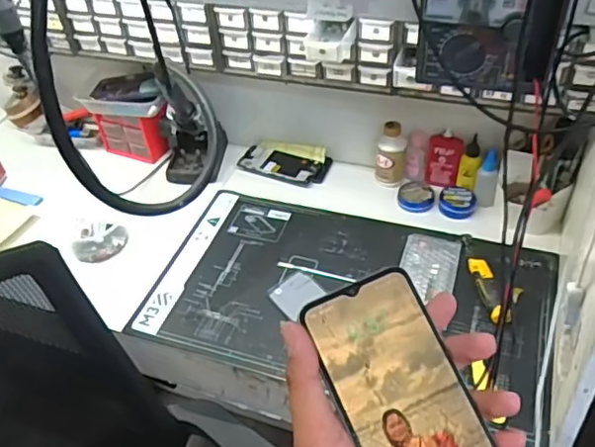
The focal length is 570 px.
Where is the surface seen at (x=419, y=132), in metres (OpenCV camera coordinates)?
(0.206, -0.154, 0.955)

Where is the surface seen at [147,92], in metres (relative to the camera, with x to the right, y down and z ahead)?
(-0.269, -0.236, 1.019)

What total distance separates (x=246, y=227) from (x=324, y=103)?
270 mm

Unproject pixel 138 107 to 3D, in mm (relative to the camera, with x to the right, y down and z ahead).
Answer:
(-287, -210, 1024)

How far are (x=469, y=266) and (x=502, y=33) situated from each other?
431mm

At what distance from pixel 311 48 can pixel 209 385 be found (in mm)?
505

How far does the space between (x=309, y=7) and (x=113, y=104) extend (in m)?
0.566

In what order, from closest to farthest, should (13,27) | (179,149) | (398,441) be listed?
(398,441) < (13,27) < (179,149)

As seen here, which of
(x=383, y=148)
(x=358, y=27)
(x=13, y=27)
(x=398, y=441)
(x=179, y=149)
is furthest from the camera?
(x=179, y=149)

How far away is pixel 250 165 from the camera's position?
3.497ft

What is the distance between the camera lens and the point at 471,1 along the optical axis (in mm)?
490

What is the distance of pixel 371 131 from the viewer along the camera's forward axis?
1015mm

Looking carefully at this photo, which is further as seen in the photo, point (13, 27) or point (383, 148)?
point (383, 148)

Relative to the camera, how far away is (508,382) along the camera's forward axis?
0.754m

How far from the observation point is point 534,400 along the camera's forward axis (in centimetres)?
74.3

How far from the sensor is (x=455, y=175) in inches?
38.36

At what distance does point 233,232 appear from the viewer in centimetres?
96.1

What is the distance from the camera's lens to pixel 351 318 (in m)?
0.340

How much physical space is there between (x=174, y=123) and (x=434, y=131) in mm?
461

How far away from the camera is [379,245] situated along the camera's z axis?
91.6cm

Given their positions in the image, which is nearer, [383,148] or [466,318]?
[466,318]

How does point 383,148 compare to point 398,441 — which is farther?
point 383,148

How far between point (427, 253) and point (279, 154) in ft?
1.156
